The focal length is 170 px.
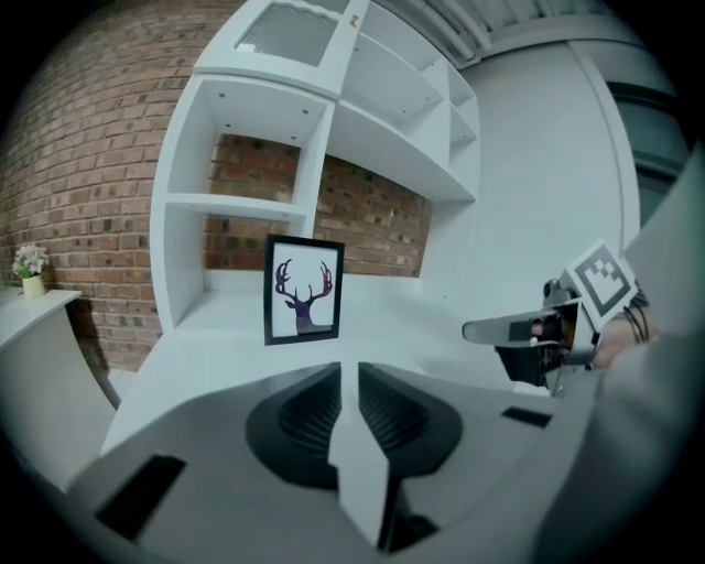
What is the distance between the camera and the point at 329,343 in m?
0.33

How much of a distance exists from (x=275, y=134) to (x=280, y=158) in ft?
0.44

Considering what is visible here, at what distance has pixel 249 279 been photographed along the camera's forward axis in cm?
47.4

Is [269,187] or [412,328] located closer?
[412,328]

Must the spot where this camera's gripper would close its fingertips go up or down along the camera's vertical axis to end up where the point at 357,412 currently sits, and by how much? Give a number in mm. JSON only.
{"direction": "down", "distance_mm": 117}

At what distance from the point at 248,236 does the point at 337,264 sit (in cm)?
38.6

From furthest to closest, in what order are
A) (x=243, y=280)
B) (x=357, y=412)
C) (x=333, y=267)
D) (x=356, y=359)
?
(x=243, y=280), (x=333, y=267), (x=356, y=359), (x=357, y=412)

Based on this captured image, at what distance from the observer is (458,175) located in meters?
0.63

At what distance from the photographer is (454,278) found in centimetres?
71.4

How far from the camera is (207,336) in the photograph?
0.25 meters

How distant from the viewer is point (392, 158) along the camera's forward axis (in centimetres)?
45.6

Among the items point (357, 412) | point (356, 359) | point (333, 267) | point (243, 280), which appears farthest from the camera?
point (243, 280)

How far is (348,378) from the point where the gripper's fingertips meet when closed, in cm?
16.6

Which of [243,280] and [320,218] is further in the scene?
[320,218]

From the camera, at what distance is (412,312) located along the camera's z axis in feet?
1.88

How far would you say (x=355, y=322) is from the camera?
43.3 cm

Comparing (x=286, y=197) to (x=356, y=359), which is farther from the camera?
(x=286, y=197)

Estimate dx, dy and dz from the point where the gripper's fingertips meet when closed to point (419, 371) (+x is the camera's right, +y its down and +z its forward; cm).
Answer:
(11.8, 11.3, 16.3)

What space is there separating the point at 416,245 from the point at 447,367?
2.567 feet

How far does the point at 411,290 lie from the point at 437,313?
0.27 m

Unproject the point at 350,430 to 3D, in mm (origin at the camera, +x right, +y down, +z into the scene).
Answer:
(0, 175, 157)

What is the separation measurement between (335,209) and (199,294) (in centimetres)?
55.4

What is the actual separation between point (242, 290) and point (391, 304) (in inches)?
20.43

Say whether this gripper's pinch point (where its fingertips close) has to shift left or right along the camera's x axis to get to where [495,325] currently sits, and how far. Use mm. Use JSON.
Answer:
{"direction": "right", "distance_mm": 141}

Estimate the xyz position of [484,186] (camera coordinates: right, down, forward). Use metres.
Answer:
(0.586, -0.421, 0.555)

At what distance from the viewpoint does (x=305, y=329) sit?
12.44 inches

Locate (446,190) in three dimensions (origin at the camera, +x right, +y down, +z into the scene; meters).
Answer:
(0.409, -0.394, 0.599)
